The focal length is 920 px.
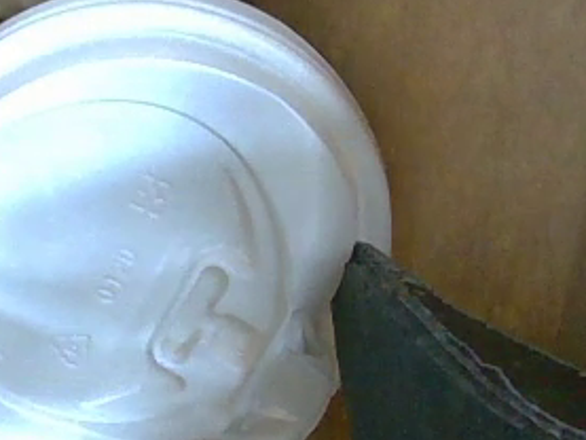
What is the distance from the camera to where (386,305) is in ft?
0.397

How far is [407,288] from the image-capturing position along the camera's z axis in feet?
0.406

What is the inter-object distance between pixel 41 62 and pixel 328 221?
0.163 feet

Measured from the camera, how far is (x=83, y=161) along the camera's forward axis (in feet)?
0.446

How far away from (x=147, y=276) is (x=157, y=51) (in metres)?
0.036

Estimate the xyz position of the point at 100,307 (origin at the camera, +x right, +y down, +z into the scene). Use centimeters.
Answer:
(-3.1, 1.4, 14.5)

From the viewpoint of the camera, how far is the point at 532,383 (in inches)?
3.69

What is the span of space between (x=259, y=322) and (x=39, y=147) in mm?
45

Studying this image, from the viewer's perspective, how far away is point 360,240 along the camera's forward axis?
146mm

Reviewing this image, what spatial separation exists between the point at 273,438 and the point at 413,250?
0.126 feet

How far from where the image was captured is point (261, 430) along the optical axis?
154 millimetres

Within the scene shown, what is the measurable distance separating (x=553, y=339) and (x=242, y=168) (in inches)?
1.91

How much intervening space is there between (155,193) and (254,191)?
1.5 cm

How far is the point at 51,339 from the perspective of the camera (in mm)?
146

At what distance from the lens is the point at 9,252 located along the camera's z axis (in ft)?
0.457

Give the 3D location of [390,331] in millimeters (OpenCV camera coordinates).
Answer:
(12, 14, 119)

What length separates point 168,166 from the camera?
0.453 feet

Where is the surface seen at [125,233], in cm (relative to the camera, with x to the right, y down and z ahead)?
(-2.6, 0.2, 14.1)
